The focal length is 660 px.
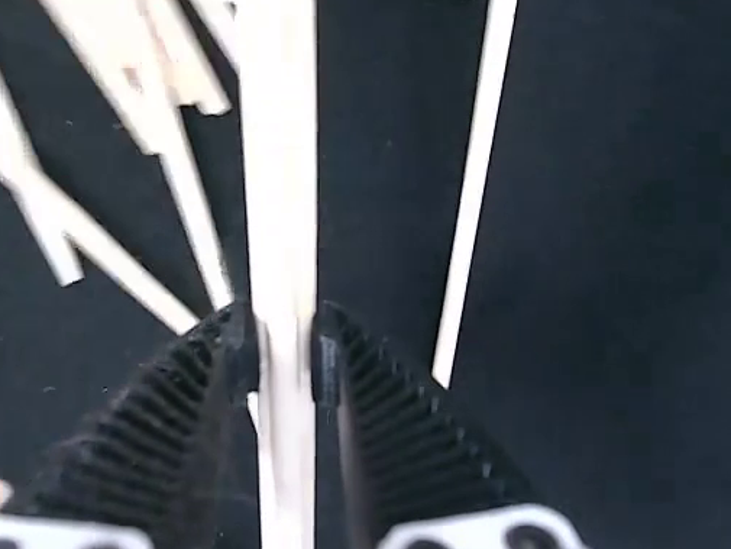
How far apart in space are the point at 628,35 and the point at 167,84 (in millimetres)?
123

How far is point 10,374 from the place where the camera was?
0.621 ft

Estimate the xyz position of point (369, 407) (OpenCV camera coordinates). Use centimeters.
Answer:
(0.1, 2.1, 10.6)

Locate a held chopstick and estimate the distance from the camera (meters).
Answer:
[277,118], 0.115 meters

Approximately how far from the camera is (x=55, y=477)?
8.5 cm

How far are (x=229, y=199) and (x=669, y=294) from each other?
140 millimetres

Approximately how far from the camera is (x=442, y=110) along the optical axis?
0.589ft

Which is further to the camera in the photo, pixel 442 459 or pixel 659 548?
pixel 659 548

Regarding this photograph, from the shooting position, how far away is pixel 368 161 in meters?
0.182

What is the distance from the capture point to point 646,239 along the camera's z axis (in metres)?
0.205

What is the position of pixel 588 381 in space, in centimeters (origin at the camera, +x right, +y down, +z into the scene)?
(7.3, 3.5, 22.4)

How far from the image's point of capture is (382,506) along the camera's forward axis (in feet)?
0.290

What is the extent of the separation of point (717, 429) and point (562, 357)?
0.217ft

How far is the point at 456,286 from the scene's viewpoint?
201mm

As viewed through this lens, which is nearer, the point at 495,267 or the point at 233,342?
the point at 233,342

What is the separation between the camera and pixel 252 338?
0.123 meters

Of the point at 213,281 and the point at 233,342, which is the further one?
the point at 213,281
